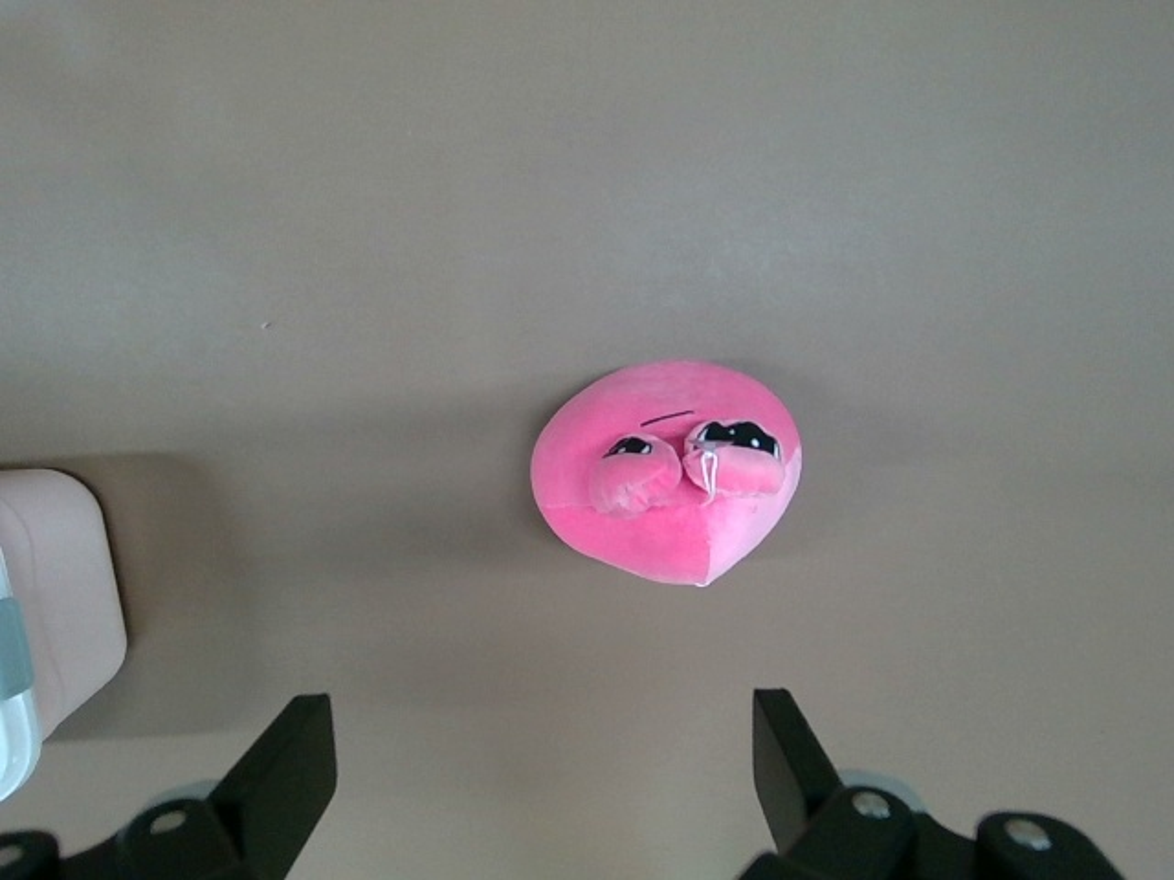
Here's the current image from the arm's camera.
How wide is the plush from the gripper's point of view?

16.5 centimetres

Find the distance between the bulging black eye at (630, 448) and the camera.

39.7 centimetres

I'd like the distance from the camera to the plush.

38.1 centimetres

